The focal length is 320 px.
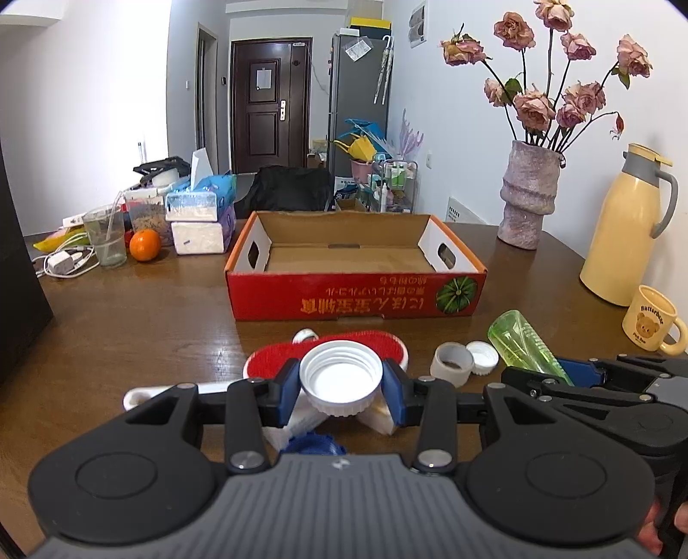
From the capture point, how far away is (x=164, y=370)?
12.25 inches

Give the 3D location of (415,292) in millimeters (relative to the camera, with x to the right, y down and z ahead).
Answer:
(90, 6, 393)

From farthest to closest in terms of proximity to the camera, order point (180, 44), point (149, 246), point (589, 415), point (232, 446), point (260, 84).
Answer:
point (260, 84) → point (180, 44) → point (149, 246) → point (589, 415) → point (232, 446)

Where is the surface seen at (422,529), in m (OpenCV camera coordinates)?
(0.013, 0.039, 0.040)

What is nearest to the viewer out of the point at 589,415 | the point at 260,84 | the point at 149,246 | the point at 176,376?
the point at 589,415

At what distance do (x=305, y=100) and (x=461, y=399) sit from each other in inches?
191.64

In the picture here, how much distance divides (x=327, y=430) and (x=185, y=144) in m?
3.291

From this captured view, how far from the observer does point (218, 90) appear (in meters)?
3.426

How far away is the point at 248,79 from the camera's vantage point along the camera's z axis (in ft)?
12.502

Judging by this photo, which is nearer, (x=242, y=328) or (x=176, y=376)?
(x=176, y=376)

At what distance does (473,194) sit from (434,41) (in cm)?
115.8

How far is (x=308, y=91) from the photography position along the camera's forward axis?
4.019 m

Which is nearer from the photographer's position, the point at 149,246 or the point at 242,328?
the point at 242,328

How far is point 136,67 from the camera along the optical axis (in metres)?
1.835

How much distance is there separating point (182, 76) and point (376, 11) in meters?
2.226

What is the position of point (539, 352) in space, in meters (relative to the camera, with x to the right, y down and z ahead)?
(0.136, 0.045, 0.188)

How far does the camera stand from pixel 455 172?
5.120 feet

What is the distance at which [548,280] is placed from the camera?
1.771 ft

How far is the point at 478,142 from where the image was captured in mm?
1303

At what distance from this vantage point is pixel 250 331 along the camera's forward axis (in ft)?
1.248

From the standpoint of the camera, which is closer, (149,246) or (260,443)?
(260,443)

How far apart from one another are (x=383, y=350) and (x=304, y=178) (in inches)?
66.39

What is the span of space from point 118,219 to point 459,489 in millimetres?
648
